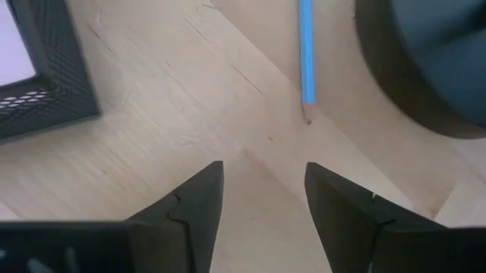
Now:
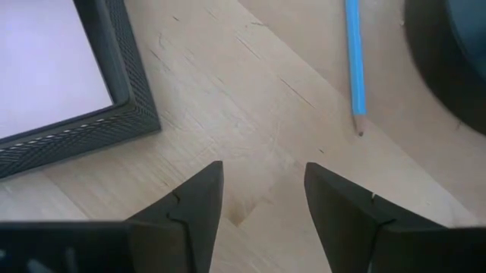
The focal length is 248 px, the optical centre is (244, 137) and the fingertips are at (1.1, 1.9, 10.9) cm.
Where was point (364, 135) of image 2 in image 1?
[312, 124]
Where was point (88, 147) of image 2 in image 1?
[7, 132]
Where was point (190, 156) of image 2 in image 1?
[133, 143]
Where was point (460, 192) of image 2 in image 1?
[402, 181]
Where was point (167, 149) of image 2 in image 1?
[107, 135]
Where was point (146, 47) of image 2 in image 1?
[84, 24]
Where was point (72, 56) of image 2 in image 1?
out of view
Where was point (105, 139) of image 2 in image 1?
[27, 122]
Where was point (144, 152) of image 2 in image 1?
[80, 138]
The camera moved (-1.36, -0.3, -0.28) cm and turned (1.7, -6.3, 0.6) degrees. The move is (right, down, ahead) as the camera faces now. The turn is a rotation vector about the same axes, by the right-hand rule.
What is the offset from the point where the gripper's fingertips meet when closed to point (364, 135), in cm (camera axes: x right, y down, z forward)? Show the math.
In image 1: (312, 124)
Lens distortion: small
Corrected for the turn = (312, 124) rotated by (-1.7, 6.3, -0.6) degrees = (342, 130)
Disparity in x = 342 - 364 = -22 px
Pixels from centre = 342 - 244 = 98 px
Depth = (focal length * move right - pixels from centre * move ahead) / disparity = (248 * (-1.36) - 98 * (-0.28)) / (-22) = (-337.28 - (-27.44)) / (-22) = -309.84 / (-22) = 14.1 cm
Right of the camera = (x - centre x) * depth / focal length = (364 - 244) * 14.1 / 248 = 6.8 cm
Down from the camera = (y - centre y) * depth / focal length = (135 - 137) * 14.1 / 248 = -0.1 cm
From the fingertips = (right, down, depth) - fingertips = (6.8, -0.1, 14.1) - (1.1, 1.9, 10.9) = (5.7, -2.0, 3.2) cm
Between the fingers? no
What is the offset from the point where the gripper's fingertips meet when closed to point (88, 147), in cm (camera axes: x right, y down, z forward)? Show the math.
In image 1: (7, 132)
Lens distortion: small
Corrected for the turn = (7, 132) rotated by (-1.7, 6.3, -0.6) degrees = (54, 142)
Disparity in x = 54 - 88 = -34 px
Pixels from centre = 54 - 244 = -190 px
Depth = (focal length * move right - pixels from centre * move ahead) / disparity = (248 * (-1.36) - (-190) * (-0.28)) / (-34) = (-337.28 - 53.2) / (-34) = -390.48 / (-34) = 11.5 cm
Right of the camera = (x - centre x) * depth / focal length = (88 - 244) * 11.5 / 248 = -7.2 cm
Down from the camera = (y - centre y) * depth / focal length = (147 - 137) * 11.5 / 248 = 0.5 cm
From the fingertips = (right, down, depth) - fingertips = (-7.2, 0.5, 11.5) - (1.1, 1.9, 10.9) = (-8.3, -1.4, 0.6) cm
Between the fingers? no
